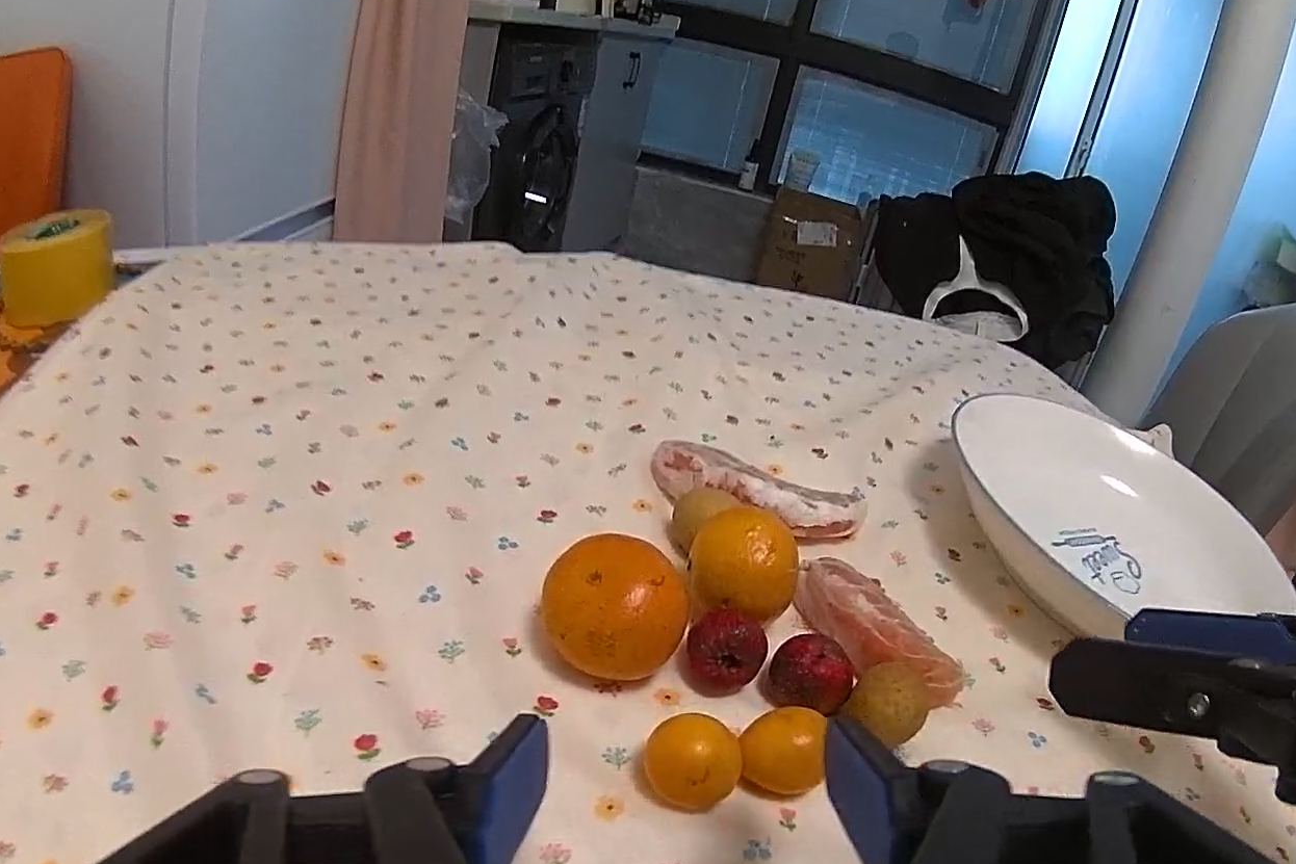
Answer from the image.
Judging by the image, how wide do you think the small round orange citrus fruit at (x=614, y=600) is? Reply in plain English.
The breadth of the small round orange citrus fruit at (x=614, y=600) is about 4.3 centimetres.
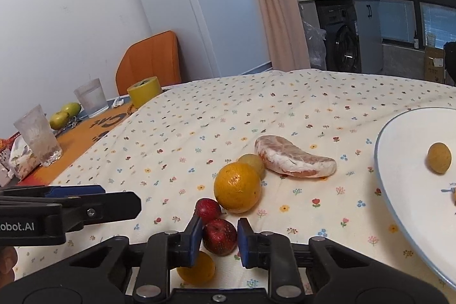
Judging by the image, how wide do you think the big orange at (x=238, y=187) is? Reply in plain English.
The breadth of the big orange at (x=238, y=187) is about 3.8 centimetres.
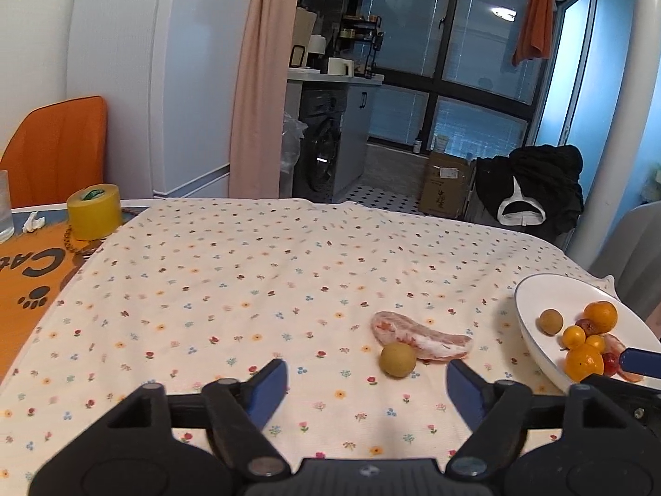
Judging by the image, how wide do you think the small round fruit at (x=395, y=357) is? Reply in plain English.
The breadth of the small round fruit at (x=395, y=357) is about 2.7 centimetres.
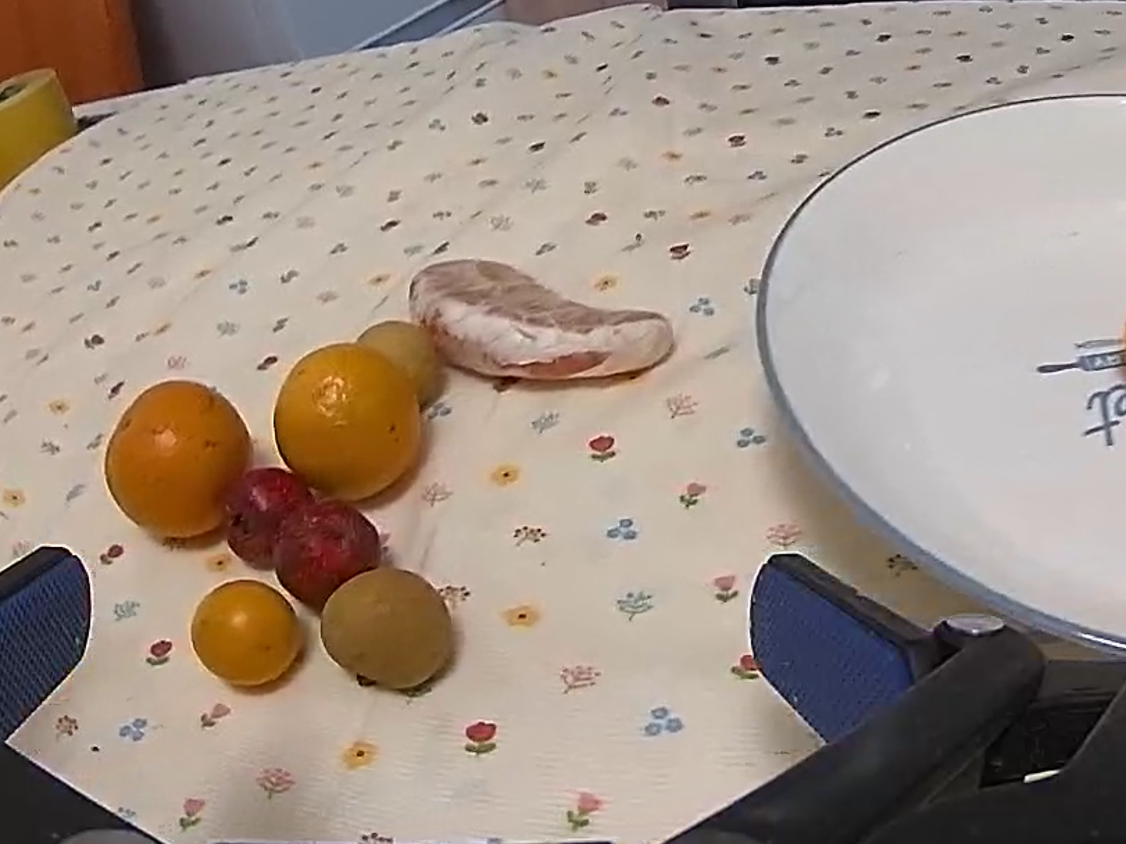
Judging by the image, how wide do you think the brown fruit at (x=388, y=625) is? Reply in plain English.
The breadth of the brown fruit at (x=388, y=625) is about 2.8 centimetres.
